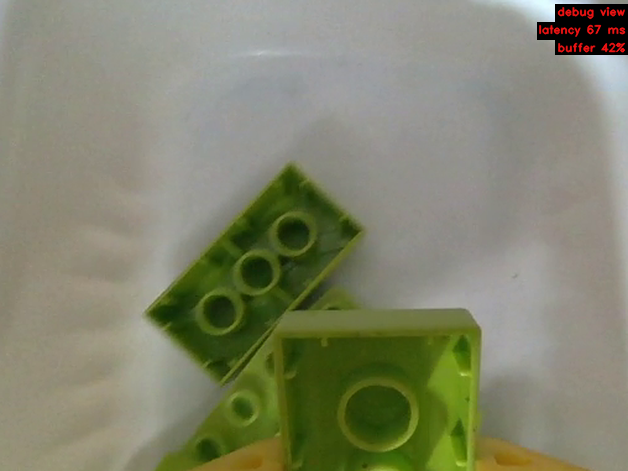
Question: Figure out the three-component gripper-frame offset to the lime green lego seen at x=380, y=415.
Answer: right 0.0 cm, then up 1.6 cm, then back 0.5 cm

